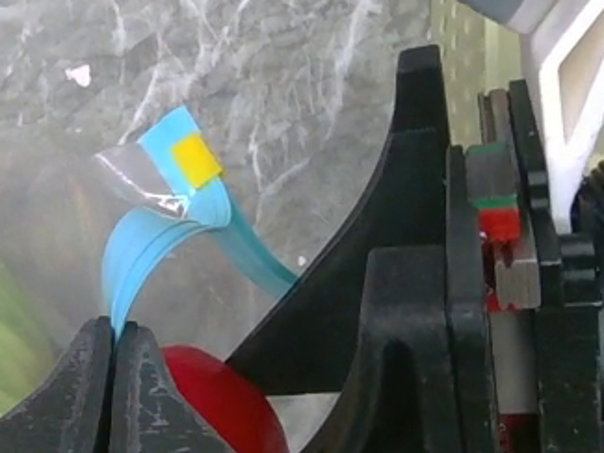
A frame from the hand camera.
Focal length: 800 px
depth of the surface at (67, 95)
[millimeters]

368 mm.

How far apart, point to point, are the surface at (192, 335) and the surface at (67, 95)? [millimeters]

127 mm.

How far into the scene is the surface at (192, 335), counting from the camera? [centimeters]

35.9 cm.

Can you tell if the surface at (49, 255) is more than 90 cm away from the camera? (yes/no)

No.

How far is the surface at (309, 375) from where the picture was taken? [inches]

10.1 in.

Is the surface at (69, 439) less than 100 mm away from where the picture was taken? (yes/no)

Yes.

